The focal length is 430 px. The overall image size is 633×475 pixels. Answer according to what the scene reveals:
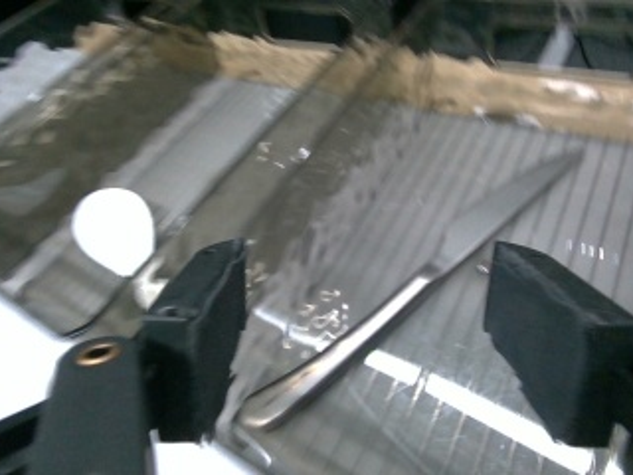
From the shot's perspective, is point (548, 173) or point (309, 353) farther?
point (548, 173)

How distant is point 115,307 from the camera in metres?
0.156

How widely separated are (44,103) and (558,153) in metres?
0.316

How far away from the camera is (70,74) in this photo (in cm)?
28.1

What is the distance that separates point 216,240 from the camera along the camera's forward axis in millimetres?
187

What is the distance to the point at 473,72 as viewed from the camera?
0.895 feet

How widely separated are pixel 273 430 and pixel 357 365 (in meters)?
0.047

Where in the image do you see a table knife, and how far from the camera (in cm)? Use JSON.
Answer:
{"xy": [457, 258], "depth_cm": 22.0}

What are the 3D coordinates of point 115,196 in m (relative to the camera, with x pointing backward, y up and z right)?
(-0.276, 0.026, -0.128)

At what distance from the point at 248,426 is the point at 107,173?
0.212 metres

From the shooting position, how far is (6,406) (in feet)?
0.754

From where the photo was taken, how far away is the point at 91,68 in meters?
0.287

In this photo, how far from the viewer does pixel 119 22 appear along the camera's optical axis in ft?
1.416

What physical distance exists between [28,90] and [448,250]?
1.323ft

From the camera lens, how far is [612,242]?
209mm

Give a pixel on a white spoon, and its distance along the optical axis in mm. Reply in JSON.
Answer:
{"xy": [113, 230], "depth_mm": 265}

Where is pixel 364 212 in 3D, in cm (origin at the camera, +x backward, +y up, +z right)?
(-25.6, 1.5, 2.9)

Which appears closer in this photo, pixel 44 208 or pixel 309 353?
pixel 309 353

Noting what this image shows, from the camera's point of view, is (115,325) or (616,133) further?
(616,133)
